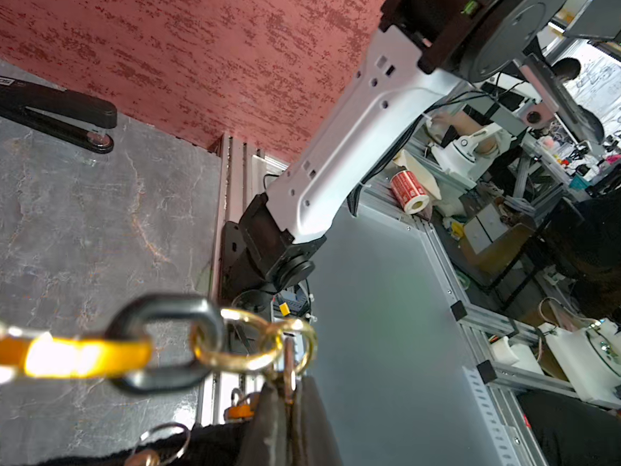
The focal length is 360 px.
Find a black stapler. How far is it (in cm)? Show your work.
Location: (20, 100)
Endpoints: (42, 131), (56, 89)
Apparent size = sqrt((56 - 42)^2 + (131 - 89)^2) = 44 px
Physical size: about 5.4 cm
Distance = focal length * physical size / apparent size = 360 * 5.4 / 44 = 44.2 cm
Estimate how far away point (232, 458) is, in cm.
11.6
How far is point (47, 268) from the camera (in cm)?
35.9
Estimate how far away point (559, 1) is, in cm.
22.1
